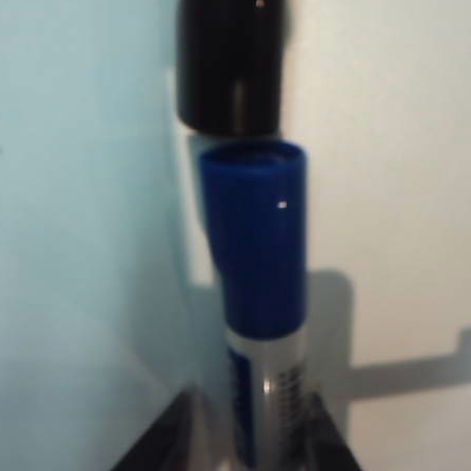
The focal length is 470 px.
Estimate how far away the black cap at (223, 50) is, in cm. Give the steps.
Physical size ≈ 1.6 cm
Edge pixels: (178, 48), (281, 53)
Size in the image = sqrt((281 - 178)^2 + (53 - 48)^2) = 103 px
Distance = focal length * physical size / size in the image = 470 * 1.6 / 103 = 7.3 cm
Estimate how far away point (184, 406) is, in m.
0.089
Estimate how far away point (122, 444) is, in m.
0.109
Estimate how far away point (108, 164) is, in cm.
8.4
